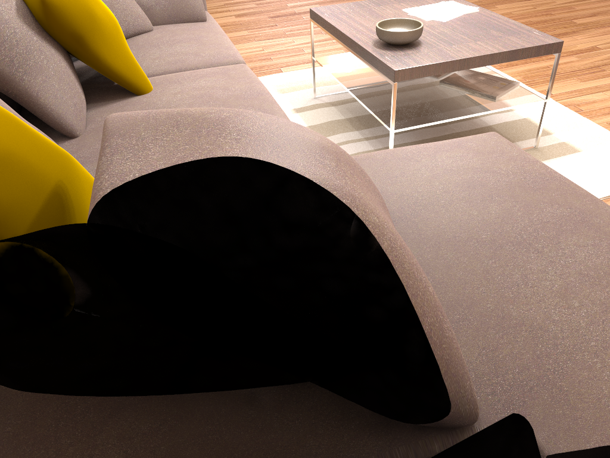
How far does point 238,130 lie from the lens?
0.99 metres

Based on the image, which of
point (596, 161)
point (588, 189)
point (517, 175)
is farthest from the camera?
point (596, 161)

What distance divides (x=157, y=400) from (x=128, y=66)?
4.99 feet

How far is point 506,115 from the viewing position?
3.07 metres

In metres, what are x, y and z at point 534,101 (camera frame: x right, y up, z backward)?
(1.13, 0.63, -2.60)

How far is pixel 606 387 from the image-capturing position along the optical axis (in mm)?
939

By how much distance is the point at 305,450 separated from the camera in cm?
88

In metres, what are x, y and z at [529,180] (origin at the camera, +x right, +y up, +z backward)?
(0.63, 0.14, -1.49)

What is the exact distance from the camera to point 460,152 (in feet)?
5.39

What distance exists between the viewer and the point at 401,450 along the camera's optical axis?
88 cm

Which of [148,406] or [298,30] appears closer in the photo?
[148,406]

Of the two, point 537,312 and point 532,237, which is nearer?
point 537,312

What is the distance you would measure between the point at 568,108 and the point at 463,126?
0.67 meters

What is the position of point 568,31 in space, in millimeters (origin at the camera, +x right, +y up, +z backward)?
(2118, 1582, -4244)

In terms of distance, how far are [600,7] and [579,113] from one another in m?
2.38

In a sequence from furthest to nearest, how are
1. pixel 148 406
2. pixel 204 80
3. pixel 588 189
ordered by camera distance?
pixel 588 189 > pixel 204 80 > pixel 148 406

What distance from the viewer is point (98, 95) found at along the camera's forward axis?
2.18 m

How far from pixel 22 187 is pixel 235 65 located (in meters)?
1.49

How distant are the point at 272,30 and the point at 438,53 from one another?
2634mm

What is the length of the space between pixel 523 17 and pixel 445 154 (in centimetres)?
368

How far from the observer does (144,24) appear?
2.72 meters

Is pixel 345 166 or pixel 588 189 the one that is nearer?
pixel 345 166

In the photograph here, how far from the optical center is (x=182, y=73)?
7.62 feet
